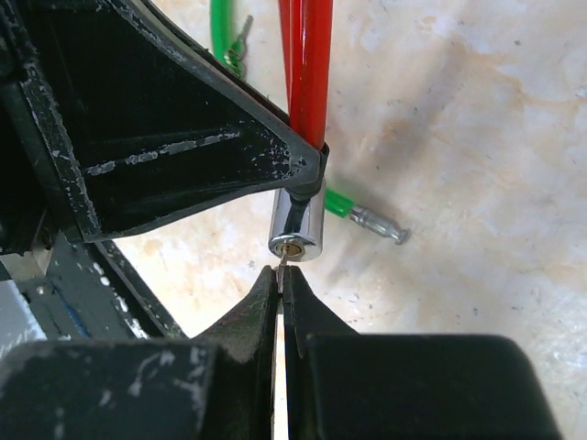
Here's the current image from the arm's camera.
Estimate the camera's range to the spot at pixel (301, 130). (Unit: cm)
About 13.0 cm
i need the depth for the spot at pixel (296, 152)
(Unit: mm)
About 129 mm
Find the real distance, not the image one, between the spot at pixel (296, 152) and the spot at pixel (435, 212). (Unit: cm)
About 9.6 cm
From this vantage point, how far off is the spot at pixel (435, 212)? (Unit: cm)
About 18.8 cm
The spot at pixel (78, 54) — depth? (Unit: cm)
About 8.7 cm
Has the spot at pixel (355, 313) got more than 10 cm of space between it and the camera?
Yes
